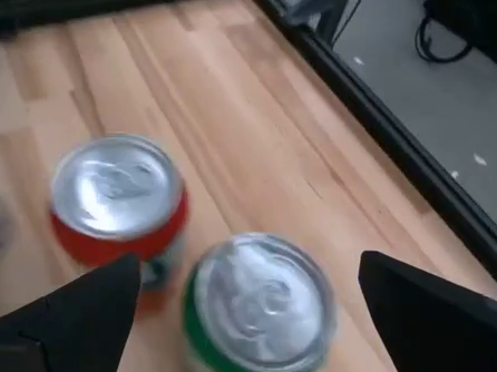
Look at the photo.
**Question:** From the camera, how far is the green can (inches)? Digits only.
**Answer:** 5.3

**Question:** Check whether the width of the green can is under 4.9 inches.
**Answer:** yes

